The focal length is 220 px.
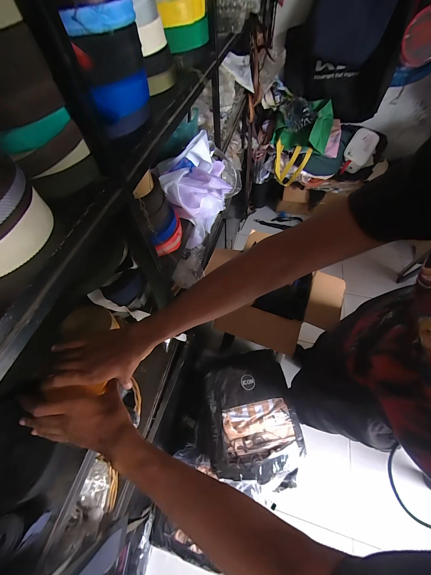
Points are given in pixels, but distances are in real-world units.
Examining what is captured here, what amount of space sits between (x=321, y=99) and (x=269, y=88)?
380mm

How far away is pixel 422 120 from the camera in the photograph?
4.985ft

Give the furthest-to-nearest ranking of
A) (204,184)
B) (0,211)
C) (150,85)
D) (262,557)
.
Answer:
(204,184), (150,85), (262,557), (0,211)

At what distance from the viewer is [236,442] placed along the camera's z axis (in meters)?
0.699

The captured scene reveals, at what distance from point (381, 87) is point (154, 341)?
6.125 ft

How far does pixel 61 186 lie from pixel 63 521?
1.624ft

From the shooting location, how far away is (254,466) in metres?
0.669

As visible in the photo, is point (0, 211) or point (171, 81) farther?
point (171, 81)

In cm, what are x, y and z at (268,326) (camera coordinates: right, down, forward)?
(16.5, 12.2, 71.0)

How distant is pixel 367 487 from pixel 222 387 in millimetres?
852

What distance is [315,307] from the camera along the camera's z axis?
0.738 meters

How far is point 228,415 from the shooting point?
0.734 meters

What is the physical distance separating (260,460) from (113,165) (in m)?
0.827

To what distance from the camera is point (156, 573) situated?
3.066 ft

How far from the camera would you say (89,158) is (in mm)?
287

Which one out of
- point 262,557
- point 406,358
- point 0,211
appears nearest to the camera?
point 0,211

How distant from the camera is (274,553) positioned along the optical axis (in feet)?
0.721

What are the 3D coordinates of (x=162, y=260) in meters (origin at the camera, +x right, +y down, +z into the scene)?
(-0.138, -0.069, 0.565)

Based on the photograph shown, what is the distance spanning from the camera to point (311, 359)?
902 mm

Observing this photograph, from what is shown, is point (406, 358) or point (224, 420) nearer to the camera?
point (406, 358)

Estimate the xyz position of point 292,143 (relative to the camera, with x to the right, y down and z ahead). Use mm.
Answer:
(497, -933, 1462)

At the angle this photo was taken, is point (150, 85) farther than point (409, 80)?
No

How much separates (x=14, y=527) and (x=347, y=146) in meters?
2.096
